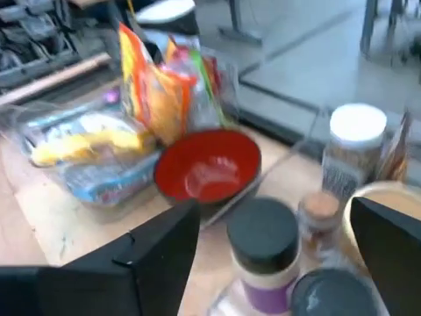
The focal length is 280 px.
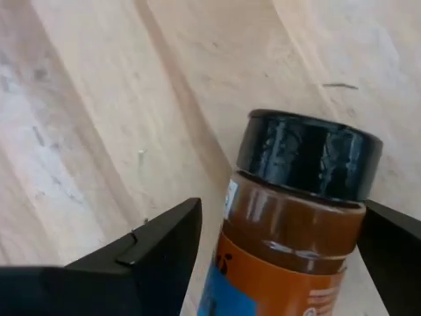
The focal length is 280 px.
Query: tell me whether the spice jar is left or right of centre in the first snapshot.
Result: right
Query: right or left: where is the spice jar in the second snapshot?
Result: right
